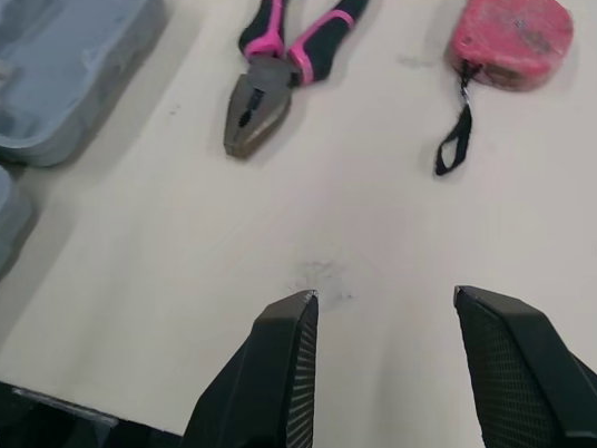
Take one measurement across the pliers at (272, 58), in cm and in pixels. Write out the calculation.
Actual span ~ 4.6 cm
Opposite edges: (239, 40), (315, 82)
Apparent span = sqrt((315 - 239)**2 + (82 - 40)**2) = 87 px
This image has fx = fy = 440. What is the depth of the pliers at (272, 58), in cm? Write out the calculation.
Depth = focal length * actual span / apparent span = 440 * 4.6 / 87 = 23.3 cm
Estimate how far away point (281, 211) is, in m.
0.205
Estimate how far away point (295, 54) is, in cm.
21.9
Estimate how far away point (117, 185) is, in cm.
20.5
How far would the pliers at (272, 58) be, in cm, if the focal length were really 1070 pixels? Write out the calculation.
Depth = focal length * actual span / apparent span = 1070 * 4.6 / 87 = 56.6 cm
